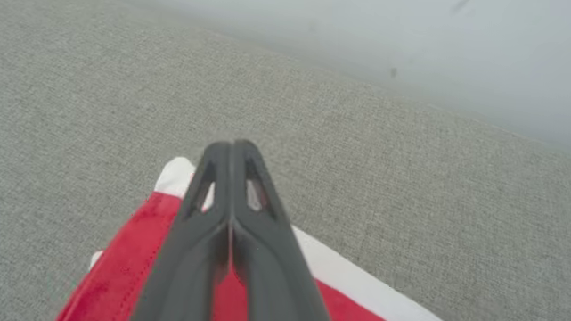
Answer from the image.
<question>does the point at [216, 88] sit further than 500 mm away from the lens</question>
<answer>Nope.</answer>
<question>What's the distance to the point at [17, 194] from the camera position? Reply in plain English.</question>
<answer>Its depth is about 210 mm.</answer>
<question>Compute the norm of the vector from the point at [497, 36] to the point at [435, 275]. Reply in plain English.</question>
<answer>Straight line: 255 mm.</answer>
